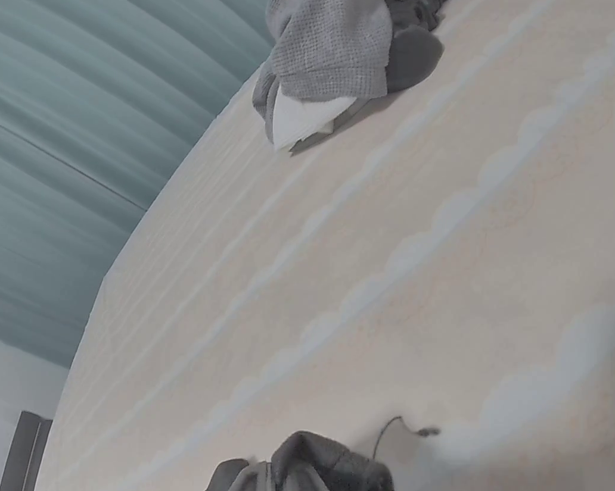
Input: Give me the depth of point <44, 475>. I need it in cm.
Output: 48.2 cm
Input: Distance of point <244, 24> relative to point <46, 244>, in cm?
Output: 155.4 cm
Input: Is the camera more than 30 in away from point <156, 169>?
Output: yes
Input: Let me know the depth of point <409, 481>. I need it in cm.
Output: 8.2 cm
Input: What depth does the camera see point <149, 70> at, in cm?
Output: 120.7 cm
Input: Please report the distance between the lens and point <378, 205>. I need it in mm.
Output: 175 mm
